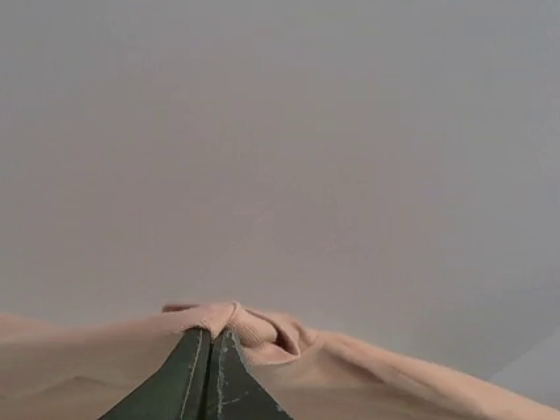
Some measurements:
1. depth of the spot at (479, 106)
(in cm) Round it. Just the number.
51
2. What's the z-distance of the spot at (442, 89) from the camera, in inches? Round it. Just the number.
19
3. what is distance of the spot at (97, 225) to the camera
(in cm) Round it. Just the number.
48
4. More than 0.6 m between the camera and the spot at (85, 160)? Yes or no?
No.
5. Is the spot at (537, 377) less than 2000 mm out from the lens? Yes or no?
Yes.
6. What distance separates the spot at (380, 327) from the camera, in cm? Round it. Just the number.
78
